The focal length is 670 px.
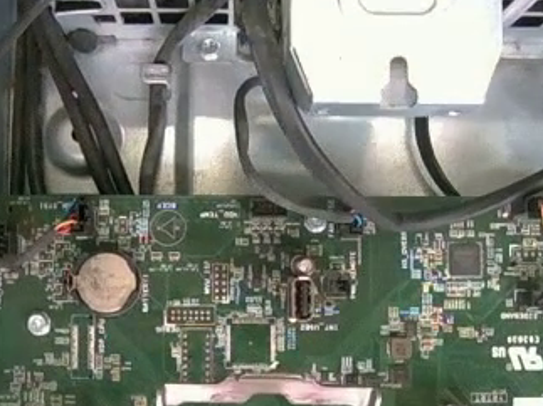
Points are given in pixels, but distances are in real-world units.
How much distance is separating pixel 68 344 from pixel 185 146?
0.083 m

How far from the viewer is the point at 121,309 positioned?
8.58 inches

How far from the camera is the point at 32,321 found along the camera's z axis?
219 millimetres

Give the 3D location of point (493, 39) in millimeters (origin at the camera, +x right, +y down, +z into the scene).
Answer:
(50, -37, 157)

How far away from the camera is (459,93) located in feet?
0.509

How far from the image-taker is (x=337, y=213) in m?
0.222

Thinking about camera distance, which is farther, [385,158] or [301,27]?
[385,158]

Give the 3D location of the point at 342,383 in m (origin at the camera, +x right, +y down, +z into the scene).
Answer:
(0.024, 0.062, 0.225)

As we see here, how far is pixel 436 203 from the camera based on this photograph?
236 millimetres

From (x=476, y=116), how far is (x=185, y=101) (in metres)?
0.108

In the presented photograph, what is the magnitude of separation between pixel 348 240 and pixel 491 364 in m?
0.065

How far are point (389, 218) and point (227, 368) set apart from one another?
0.240ft

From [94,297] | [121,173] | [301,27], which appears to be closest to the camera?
[301,27]

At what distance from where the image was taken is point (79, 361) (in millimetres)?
219

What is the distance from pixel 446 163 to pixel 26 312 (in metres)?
0.159

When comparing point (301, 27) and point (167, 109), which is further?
point (167, 109)

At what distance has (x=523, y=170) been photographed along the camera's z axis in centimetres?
25.4

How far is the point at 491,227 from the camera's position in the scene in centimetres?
23.6

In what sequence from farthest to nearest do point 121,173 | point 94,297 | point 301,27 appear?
point 121,173 → point 94,297 → point 301,27

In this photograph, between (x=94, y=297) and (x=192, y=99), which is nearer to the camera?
(x=94, y=297)

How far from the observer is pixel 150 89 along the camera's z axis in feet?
0.811

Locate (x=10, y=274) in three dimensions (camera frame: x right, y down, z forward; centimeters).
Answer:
(-8.9, 2.4, 22.2)

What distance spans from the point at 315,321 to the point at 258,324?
2.0 centimetres
